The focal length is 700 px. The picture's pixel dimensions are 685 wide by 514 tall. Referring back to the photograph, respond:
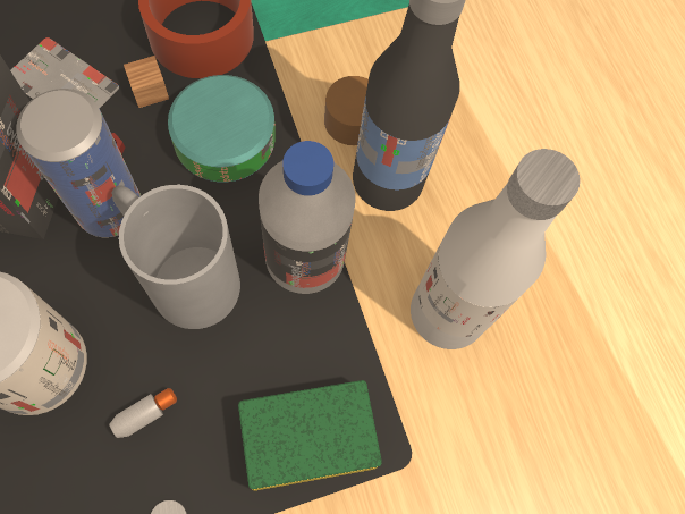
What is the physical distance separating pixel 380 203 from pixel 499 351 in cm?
14.8

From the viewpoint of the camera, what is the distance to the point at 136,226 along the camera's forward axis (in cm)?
46.0

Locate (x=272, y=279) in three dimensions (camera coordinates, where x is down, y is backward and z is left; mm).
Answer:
(18, -546, 55)

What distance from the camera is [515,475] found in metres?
0.51

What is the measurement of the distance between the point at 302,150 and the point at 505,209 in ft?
0.42

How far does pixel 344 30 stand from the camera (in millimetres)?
636

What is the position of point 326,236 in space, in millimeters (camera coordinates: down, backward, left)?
(-13, -444, 11)

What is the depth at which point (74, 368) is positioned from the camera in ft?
1.59

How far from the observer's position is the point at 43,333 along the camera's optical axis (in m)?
0.42

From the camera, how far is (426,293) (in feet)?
1.58

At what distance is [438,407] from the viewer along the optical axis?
1.714 ft

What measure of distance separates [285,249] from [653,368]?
30.1 centimetres

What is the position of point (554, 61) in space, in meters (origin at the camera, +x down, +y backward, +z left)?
(-0.177, -0.638, -0.191)

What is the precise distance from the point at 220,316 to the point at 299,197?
14.4cm

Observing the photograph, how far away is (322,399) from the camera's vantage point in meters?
0.48

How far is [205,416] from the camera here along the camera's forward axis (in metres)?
0.51
